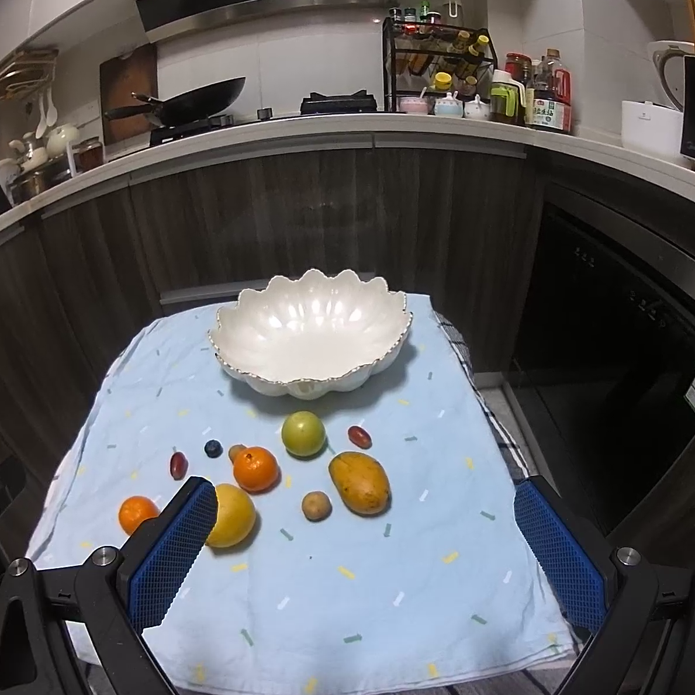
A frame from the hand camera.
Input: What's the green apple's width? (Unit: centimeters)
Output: 4.7cm
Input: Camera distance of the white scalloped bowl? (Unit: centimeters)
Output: 56.7cm
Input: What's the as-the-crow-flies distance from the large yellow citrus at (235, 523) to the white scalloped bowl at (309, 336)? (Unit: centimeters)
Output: 34.2cm
